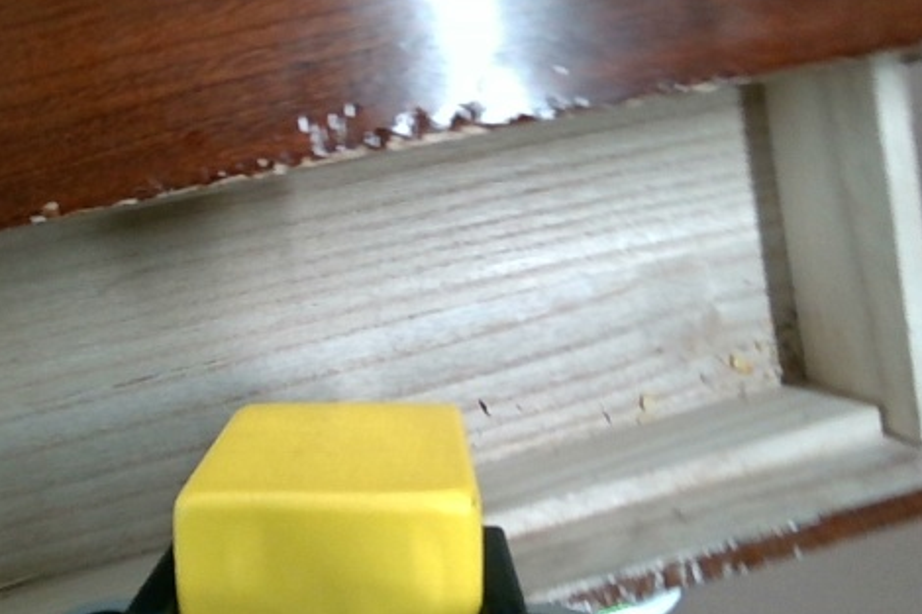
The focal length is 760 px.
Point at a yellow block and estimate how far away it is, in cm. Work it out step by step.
Position in the image: (328, 532)
Opposite edges: (179, 581), (481, 581)
Size in pixels = 481 - 179 = 302 px
True size ≈ 4.8 cm
Distance from the camera = focal length × true size / size in pixels = 760 × 4.8 / 302 = 12.1 cm
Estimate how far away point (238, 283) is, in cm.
24.0
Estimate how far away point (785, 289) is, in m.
0.265
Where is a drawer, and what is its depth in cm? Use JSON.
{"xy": [664, 297], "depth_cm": 25.9}
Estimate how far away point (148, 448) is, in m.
0.240
